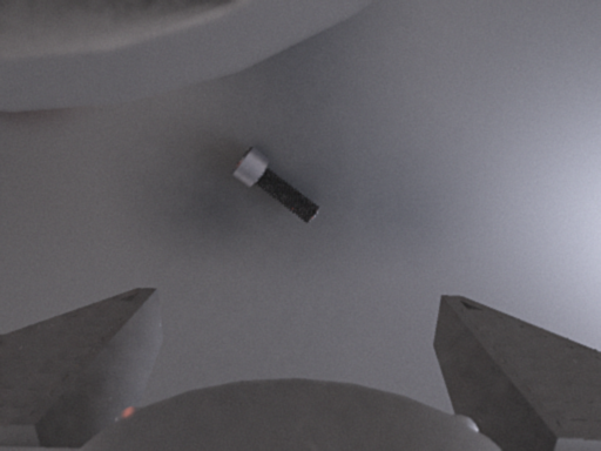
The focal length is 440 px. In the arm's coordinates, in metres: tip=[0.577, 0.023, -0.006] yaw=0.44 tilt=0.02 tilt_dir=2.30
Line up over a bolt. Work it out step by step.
Bolt: pixel (274, 184)
Spot straight below the gripper: (300, 264)
Offset right in the picture ~ -0.007 m
Offset up in the picture ~ 0.027 m
Picture right, in the arm's axes = (cos(yaw), sin(yaw)) = (cos(0.44), sin(0.44)) = (0.905, 0.426)
Picture up, in the arm's axes = (-sin(yaw), cos(yaw)) = (-0.426, 0.905)
Move = offset right * picture right + offset up * picture up = -0.007 * (0.905, 0.426) + 0.027 * (-0.426, 0.905) = (-0.018, 0.021) m
Goal = tip + move = (0.577, 0.023) + (-0.018, 0.021) = (0.559, 0.044) m
Distance to move = sqrt((-0.018)**2 + 0.021**2) = 0.028 m
Already lined up (within 0.02 m)? 0.028 >= 0.02, so no
